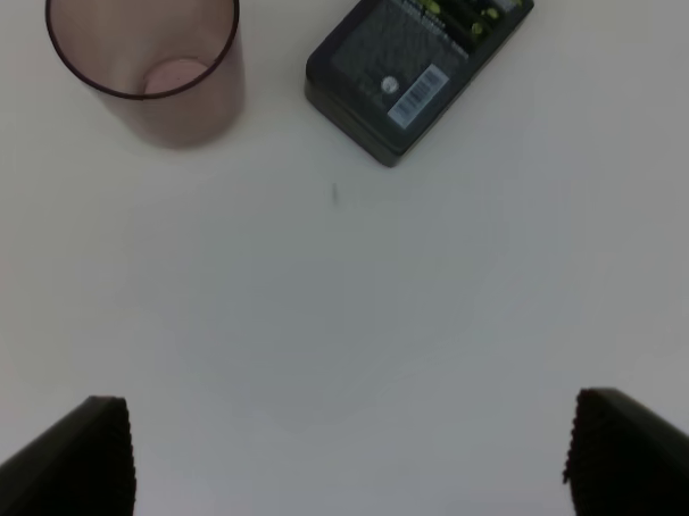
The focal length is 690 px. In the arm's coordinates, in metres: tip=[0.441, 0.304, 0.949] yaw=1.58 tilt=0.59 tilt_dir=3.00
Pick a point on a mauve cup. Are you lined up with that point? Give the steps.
Mauve cup: pixel (149, 38)
Where the gripper would land: (294, 388)
Offset right in the image ≈ -0.069 m
Offset up in the image ≈ 0.163 m
Image right, in the arm's axes = (cos(yaw), sin(yaw)) = (cos(1.58), sin(1.58)) = (-0.009, 1.000)
Image up, in the arm's axes = (-sin(yaw), cos(yaw)) = (-1.000, -0.009)
Move = offset right · image right + offset up · image up = -0.069 · (-0.009, 1.000) + 0.163 · (-1.000, -0.009) = (-0.162, -0.070) m
Goal = tip + move = (0.441, 0.304) + (-0.162, -0.070) = (0.279, 0.234) m
Length of the move = √((-0.162)² + (-0.070)²) = 0.176 m
Lined up (within 0.02 m)? 0.176 ≥ 0.02, so no
